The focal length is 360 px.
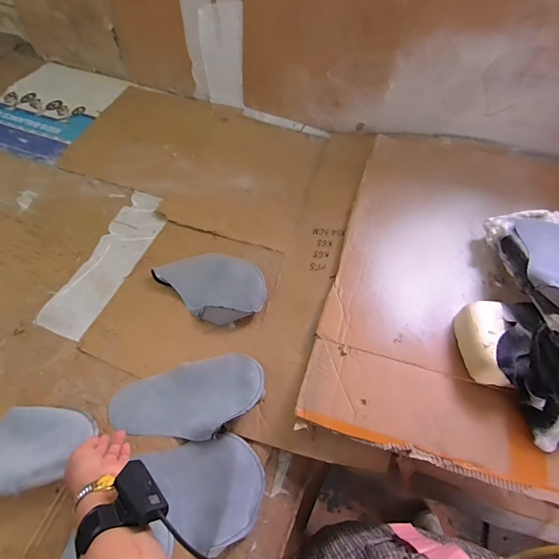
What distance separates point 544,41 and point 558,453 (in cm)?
81.2

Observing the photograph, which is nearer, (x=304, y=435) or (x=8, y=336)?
(x=304, y=435)

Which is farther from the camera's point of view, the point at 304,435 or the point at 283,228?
the point at 283,228

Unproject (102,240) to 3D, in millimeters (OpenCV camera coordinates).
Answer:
(-425, -94, 867)

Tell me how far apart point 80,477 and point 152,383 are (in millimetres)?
252

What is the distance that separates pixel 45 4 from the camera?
1.14 m

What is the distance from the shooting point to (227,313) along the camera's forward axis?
760 millimetres

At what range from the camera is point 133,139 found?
105.5cm

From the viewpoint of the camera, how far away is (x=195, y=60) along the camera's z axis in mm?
1078

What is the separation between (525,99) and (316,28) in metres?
0.53

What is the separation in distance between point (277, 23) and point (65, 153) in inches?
26.64

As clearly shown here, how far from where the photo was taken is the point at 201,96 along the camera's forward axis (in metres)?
1.16

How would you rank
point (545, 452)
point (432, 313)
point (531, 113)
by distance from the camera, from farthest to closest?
point (531, 113) → point (432, 313) → point (545, 452)

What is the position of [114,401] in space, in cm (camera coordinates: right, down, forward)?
(-31.3, 23.0, 68.5)

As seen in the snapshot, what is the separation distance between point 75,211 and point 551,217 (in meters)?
1.08

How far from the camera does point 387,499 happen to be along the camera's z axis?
119.0cm

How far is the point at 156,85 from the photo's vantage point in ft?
3.90

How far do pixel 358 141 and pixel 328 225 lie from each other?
0.31 metres

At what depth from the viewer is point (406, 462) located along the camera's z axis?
1.945ft

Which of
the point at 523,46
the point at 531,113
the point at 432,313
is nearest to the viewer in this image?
the point at 432,313

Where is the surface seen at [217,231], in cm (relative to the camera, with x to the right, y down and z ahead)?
(-15.1, -11.6, 88.5)

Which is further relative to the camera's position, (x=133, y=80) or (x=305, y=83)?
(x=133, y=80)

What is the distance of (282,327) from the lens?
0.75m
